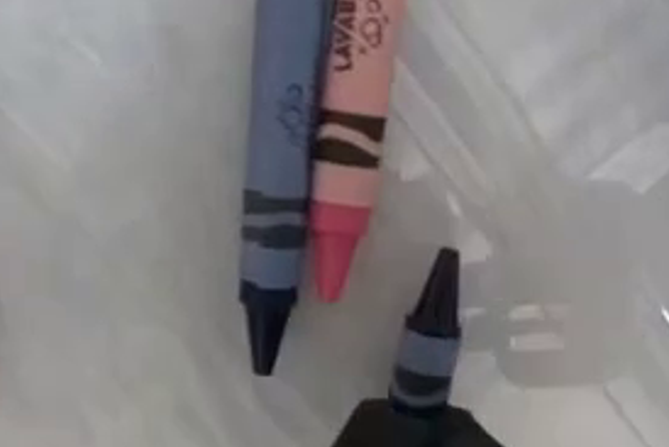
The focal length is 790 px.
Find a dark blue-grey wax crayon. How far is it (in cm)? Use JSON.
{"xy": [421, 345], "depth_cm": 9.9}
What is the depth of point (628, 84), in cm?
9.5
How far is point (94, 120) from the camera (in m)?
0.09
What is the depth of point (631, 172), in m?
0.10
